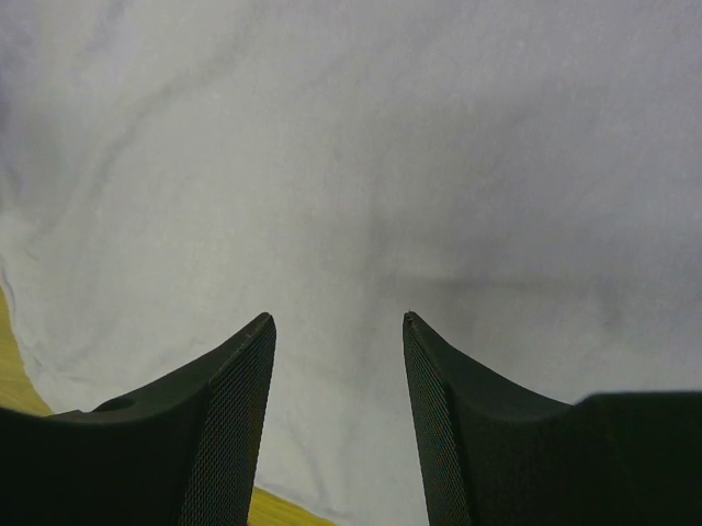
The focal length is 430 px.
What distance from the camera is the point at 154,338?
11.56 inches

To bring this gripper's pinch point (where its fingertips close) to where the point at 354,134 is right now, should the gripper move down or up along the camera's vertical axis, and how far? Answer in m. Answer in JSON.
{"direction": "up", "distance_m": 0.077}

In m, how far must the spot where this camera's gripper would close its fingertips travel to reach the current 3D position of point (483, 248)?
0.069

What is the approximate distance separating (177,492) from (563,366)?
15.4 cm

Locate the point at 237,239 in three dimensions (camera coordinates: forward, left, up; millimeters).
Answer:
(235, 64, 14)

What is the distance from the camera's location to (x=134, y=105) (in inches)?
9.47

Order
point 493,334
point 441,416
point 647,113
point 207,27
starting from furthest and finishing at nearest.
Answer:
point 207,27 → point 493,334 → point 647,113 → point 441,416

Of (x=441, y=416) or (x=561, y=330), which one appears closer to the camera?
(x=441, y=416)

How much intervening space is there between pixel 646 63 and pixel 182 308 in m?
0.260

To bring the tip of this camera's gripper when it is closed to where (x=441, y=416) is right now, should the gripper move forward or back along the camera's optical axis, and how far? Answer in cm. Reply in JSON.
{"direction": "back", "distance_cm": 6.4}

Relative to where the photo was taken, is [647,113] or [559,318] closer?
[647,113]

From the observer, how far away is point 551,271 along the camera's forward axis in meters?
0.165

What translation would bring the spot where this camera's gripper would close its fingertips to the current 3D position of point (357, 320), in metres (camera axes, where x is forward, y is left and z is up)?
(0.064, -0.008, -0.008)

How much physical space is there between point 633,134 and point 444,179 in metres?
0.066

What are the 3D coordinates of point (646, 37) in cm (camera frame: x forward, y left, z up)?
(13.4, -9.2, 7.2)

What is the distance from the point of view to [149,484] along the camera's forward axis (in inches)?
2.38

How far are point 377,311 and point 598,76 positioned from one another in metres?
0.128

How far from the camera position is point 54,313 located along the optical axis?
1.145ft

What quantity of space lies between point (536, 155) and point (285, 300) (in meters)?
0.141

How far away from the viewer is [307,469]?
0.259 m

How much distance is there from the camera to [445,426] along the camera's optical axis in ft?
0.265

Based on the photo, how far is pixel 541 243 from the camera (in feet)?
0.539

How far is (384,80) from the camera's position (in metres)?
0.175

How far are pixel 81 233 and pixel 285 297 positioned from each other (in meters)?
0.175

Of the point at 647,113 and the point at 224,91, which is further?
the point at 224,91

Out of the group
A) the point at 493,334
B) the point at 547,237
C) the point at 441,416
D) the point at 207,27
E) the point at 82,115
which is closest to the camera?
the point at 441,416

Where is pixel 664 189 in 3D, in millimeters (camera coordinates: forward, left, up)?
(142, -103, 25)
